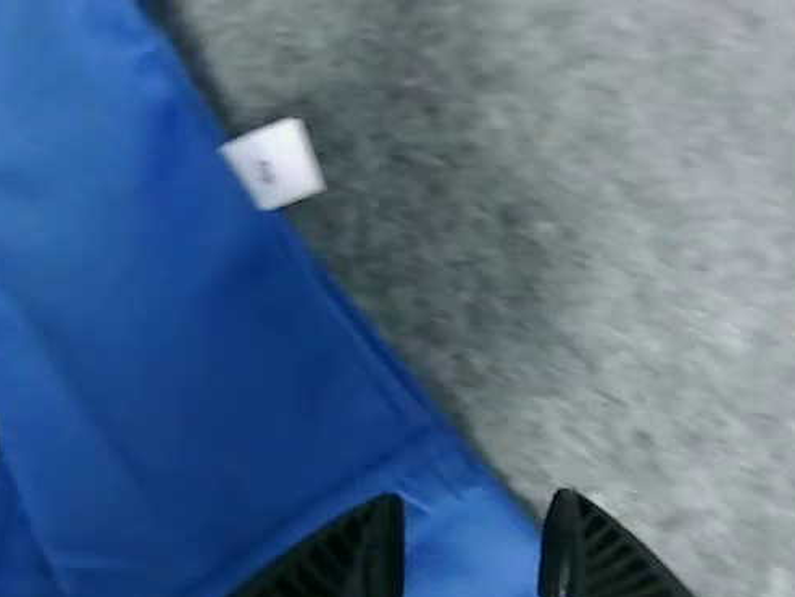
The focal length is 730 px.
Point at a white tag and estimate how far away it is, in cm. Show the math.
Position in the image: (271, 163)
Edge pixels: (259, 128), (289, 203)
Apparent size = sqrt((289 - 259)^2 + (203 - 128)^2) = 81 px
Real size ≈ 1.8 cm
Depth = focal length * real size / apparent size = 730 * 1.8 / 81 = 16.2 cm
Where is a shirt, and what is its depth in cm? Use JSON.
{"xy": [178, 404], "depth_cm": 15.4}
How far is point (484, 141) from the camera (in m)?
0.168
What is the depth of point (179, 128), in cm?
15.9
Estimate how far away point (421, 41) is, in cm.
16.8
